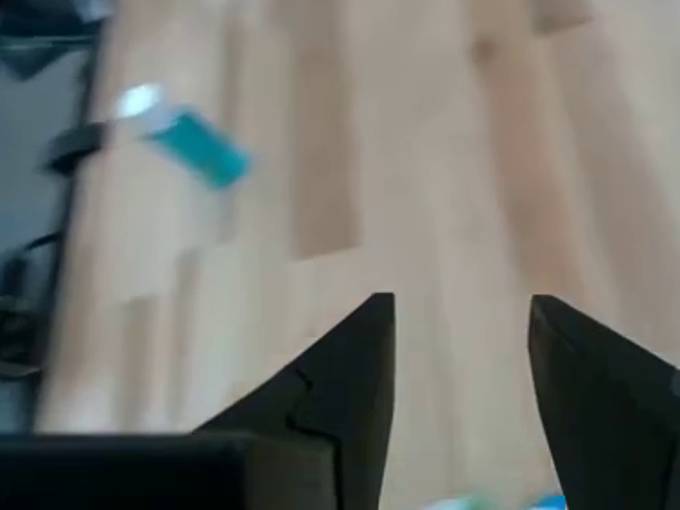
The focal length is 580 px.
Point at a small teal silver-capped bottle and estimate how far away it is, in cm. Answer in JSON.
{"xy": [169, 124], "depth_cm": 34.9}
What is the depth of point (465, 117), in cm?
36.8
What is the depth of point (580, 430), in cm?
8.1
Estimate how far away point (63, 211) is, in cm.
45.2
